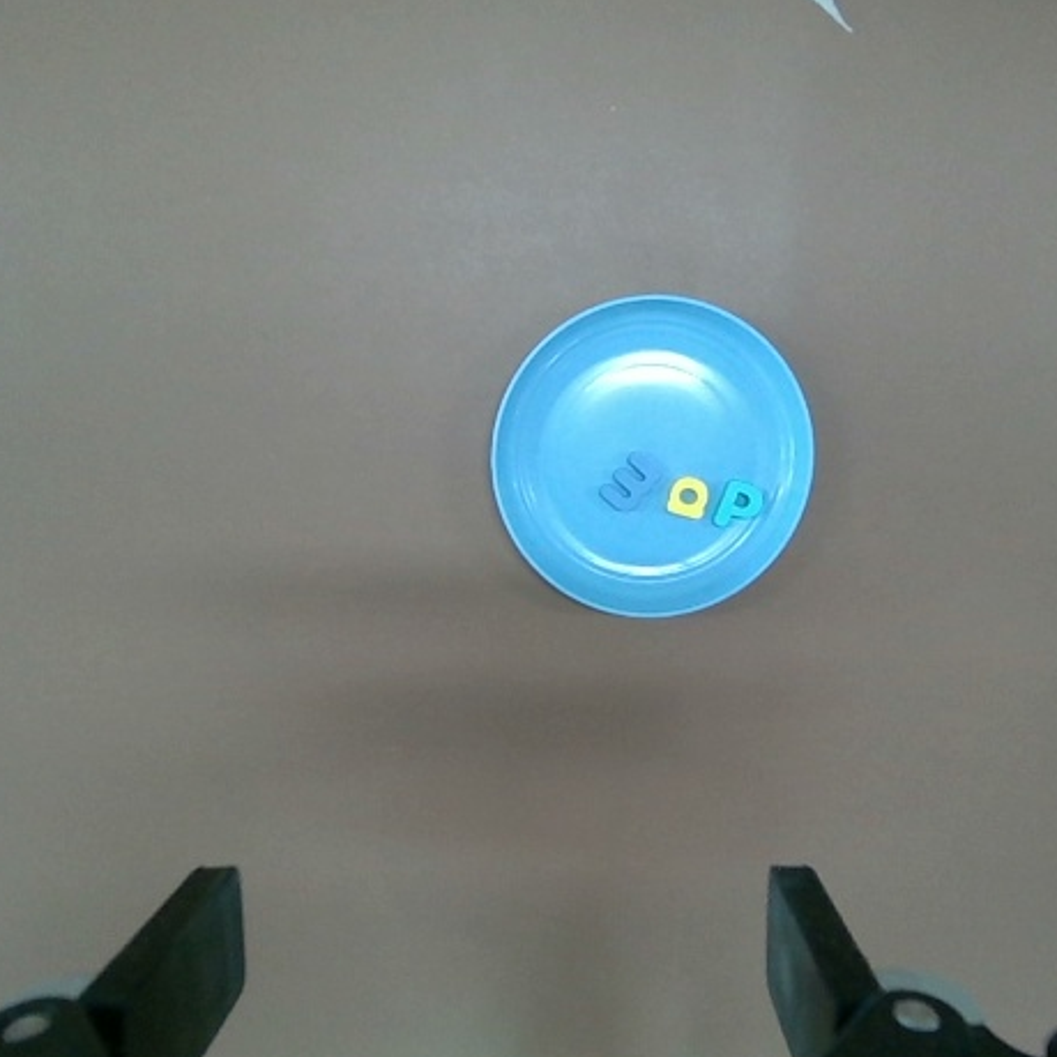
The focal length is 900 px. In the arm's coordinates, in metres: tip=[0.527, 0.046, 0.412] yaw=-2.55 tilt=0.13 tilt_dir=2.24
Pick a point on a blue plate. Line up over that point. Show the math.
Blue plate: pixel (652, 447)
Where the gripper would land: (541, 507)
Error right in the image ≈ 0.071 m
Error up in the image ≈ 0.036 m
Image right, in the arm's axes = (cos(yaw), sin(yaw)) = (cos(-2.55), sin(-2.55)) = (-0.830, -0.558)
Image up, in the arm's axes = (-sin(yaw), cos(yaw)) = (0.558, -0.830)
Move = error right × image right + error up × image up = 0.071 × (-0.830, -0.558) + 0.036 × (0.558, -0.830) = (-0.039, -0.069) m
New position = tip + move = (0.527, 0.046) + (-0.039, -0.069) = (0.488, -0.023) m
Length of the move = √((-0.039)² + (-0.069)²) = 0.079 m
Lined up to begin with (within 0.02 m)? 0.079 ≥ 0.02, so no
